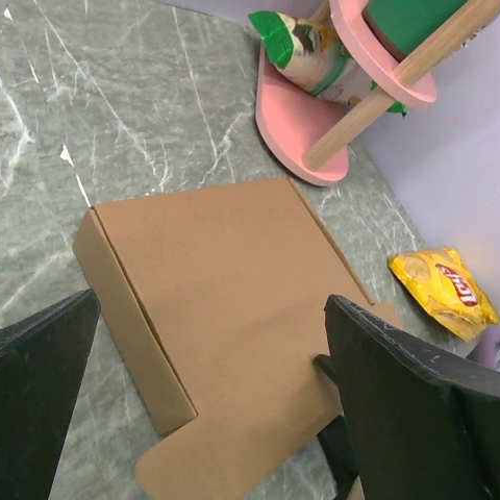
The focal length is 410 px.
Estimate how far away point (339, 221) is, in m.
0.626
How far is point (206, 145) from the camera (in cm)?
53.9
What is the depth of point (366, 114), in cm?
51.1
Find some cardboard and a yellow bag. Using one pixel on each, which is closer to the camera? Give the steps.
Cardboard: at (214, 280), depth ≈ 34.9 cm
Yellow bag: at (433, 275), depth ≈ 63.0 cm
Depths: 34.9 < 63.0
Closer: cardboard
